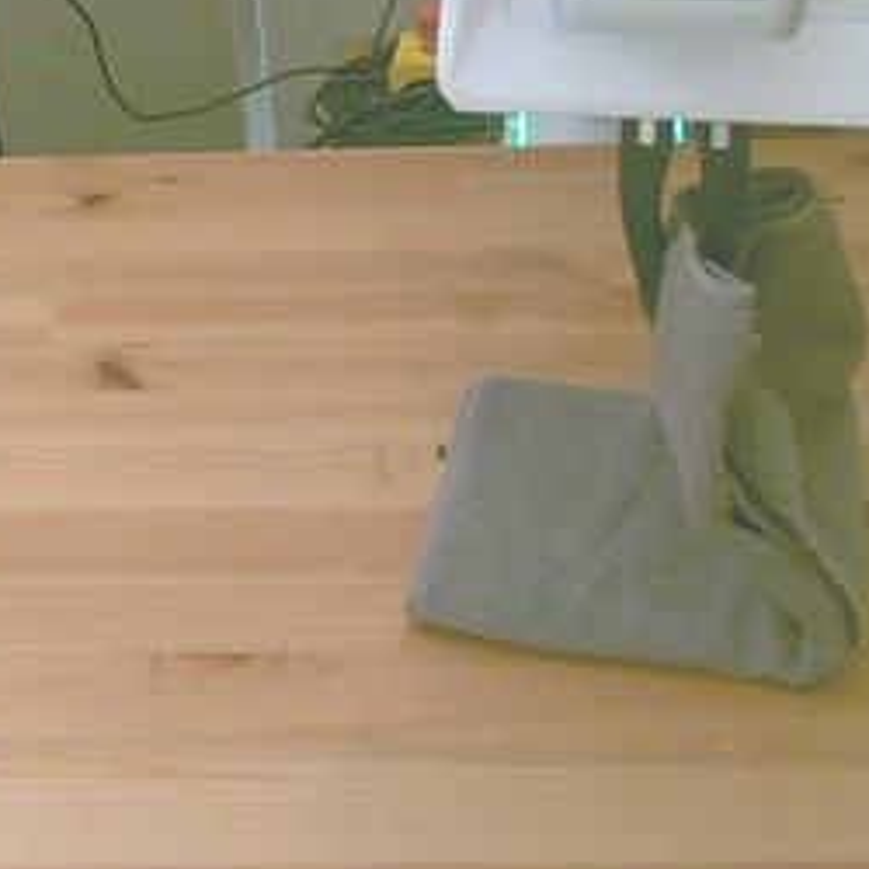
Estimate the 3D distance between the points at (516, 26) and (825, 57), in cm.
11.9
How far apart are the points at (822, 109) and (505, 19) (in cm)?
12.8
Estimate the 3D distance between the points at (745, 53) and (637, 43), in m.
0.04
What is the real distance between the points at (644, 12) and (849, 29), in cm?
7.6
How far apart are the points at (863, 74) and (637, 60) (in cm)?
8.5
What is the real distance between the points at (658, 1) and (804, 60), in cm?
6.0
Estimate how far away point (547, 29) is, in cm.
53.7
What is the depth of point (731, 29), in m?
0.52
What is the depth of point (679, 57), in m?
0.53
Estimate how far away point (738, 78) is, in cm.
52.3
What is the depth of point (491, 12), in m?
0.54
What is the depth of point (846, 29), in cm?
50.7
